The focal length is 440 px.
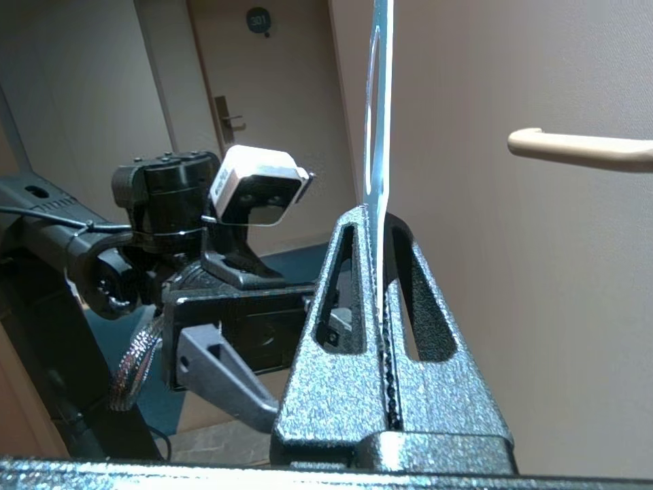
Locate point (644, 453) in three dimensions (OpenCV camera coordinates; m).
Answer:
(0.254, 0.167, 0.345)

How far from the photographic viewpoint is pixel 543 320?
1.437 ft

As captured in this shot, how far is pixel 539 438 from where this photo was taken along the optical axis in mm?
495

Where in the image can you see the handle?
(625, 145)

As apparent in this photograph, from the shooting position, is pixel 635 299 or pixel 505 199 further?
pixel 505 199

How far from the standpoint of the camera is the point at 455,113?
513 millimetres

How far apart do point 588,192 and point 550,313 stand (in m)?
0.136

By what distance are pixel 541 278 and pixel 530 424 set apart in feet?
0.638

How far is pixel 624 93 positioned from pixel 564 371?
0.262 m

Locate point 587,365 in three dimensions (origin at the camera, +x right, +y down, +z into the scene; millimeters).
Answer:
(233, 107, 388)

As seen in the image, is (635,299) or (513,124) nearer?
(635,299)

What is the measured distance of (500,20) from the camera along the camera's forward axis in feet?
1.283

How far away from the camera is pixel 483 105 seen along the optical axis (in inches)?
17.82

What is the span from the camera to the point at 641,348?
324mm

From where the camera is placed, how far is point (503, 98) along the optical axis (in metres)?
0.419

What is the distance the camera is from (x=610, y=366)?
36.0 cm

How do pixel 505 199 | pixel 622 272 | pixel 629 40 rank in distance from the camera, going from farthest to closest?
pixel 505 199
pixel 622 272
pixel 629 40

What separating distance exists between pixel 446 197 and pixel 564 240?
0.728 feet

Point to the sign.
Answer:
[379,122]
